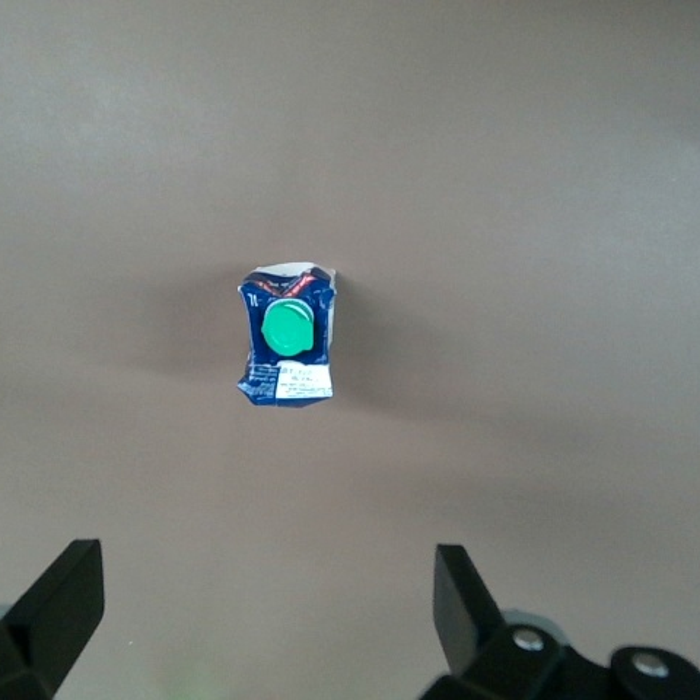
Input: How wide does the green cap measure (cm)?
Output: roughly 3.2 centimeters
